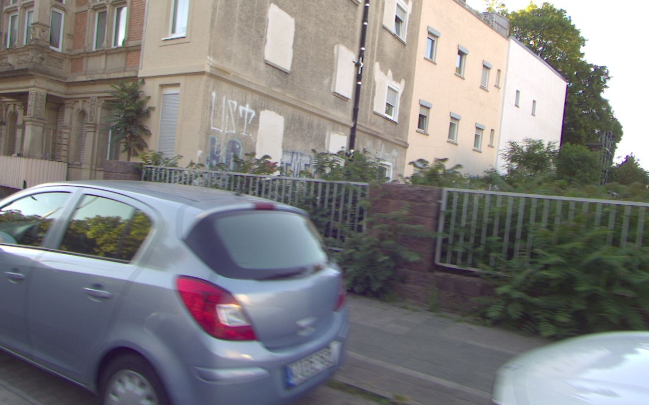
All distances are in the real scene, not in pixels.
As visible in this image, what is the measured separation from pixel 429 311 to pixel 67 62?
51.7ft

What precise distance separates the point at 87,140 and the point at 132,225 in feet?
48.3

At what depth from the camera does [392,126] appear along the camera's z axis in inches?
885

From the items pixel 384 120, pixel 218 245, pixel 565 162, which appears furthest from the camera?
pixel 565 162

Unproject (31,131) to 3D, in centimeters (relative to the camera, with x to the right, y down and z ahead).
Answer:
(-972, -227, 1562)

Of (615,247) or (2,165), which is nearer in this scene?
(615,247)

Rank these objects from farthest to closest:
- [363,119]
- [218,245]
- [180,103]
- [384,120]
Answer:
[384,120]
[363,119]
[180,103]
[218,245]

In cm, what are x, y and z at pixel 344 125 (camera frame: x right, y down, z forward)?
(79, -289, 1871)

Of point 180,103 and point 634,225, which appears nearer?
point 634,225

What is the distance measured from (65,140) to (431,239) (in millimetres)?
14542

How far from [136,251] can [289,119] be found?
1348cm

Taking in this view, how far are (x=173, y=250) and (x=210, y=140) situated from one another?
11.0 meters

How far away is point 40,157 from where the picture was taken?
626 inches

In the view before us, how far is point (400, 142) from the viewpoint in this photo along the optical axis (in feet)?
75.5

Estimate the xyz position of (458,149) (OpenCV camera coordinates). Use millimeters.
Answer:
(7724, -2941, 27655)

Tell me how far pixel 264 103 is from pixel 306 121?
234 cm

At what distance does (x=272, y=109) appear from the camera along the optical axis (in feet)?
49.7

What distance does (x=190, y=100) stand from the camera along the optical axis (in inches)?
509

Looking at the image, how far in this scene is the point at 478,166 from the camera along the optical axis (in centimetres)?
2963

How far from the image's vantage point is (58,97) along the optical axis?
53.5 feet

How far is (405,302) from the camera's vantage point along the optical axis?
680 cm

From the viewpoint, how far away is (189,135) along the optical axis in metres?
12.9

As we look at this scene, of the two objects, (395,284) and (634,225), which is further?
(395,284)
